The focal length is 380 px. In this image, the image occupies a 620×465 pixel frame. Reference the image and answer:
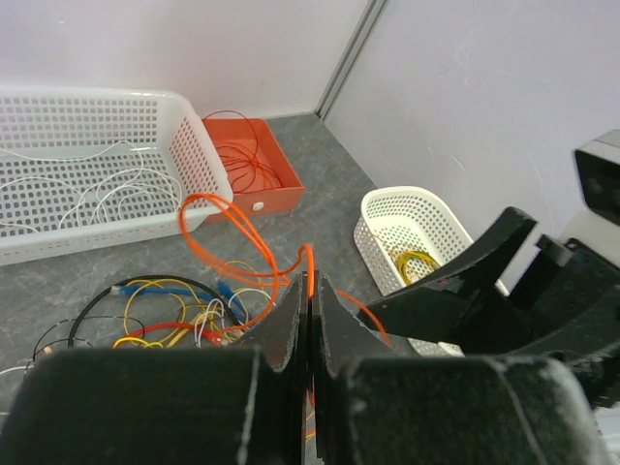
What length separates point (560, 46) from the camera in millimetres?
606

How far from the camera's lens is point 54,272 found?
0.507 m

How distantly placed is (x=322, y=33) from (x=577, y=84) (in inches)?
19.26

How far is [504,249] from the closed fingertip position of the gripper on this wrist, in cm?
14.0

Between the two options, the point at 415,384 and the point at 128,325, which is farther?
the point at 128,325

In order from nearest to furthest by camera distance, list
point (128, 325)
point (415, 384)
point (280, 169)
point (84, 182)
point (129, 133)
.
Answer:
point (415, 384) → point (128, 325) → point (84, 182) → point (129, 133) → point (280, 169)

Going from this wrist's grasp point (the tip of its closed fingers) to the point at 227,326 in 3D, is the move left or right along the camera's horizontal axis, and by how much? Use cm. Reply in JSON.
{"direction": "left", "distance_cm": 12.8}

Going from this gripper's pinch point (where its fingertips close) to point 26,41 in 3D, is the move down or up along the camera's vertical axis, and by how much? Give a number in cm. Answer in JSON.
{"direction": "up", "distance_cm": 27.6}

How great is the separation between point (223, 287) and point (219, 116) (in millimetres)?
415

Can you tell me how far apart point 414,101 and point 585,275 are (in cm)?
70.7

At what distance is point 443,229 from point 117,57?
68.5cm

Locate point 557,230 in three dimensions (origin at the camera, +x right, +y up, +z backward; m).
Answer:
(0.442, 0.007, -0.687)

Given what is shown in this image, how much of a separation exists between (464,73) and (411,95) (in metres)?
0.124

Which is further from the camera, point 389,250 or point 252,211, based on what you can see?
point 389,250

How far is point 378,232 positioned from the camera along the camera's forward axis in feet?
2.646

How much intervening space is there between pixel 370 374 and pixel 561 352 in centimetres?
17.0

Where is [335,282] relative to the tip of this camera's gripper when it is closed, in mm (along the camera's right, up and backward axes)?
(38, -69, -540)

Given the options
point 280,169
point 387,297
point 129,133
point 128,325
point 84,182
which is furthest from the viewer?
point 280,169

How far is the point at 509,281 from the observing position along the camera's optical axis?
731 millimetres

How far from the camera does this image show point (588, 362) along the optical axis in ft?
0.514

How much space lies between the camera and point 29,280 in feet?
1.604

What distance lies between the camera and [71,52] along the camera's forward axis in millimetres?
545

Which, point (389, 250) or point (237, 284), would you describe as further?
point (389, 250)

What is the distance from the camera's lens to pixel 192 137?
63.0cm

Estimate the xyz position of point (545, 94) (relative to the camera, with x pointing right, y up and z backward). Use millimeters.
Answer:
(393, 237, -640)

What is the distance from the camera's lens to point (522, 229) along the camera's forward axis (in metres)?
0.225

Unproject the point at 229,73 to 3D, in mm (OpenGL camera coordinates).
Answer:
(-170, 316, -743)
